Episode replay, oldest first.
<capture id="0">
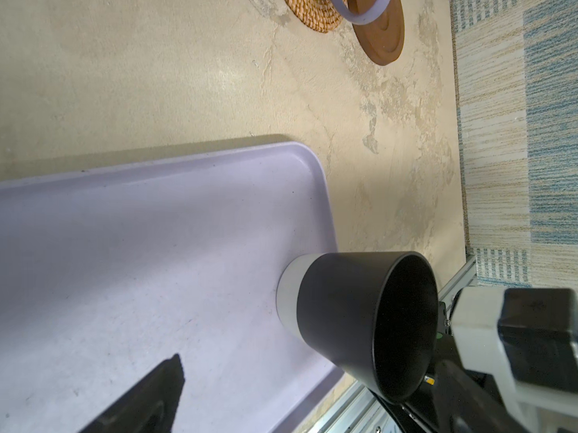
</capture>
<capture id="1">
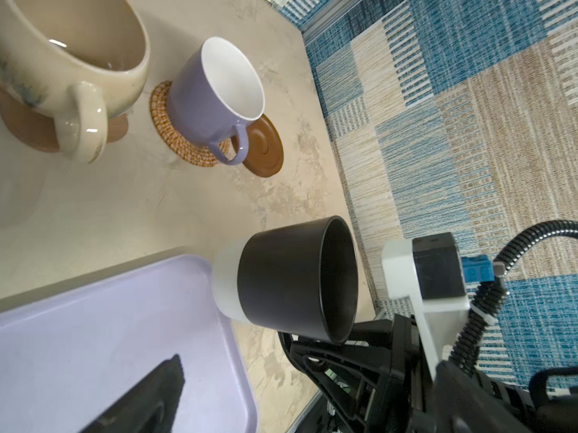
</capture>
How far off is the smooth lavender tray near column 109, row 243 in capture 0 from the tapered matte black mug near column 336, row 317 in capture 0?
around 13.8 centimeters

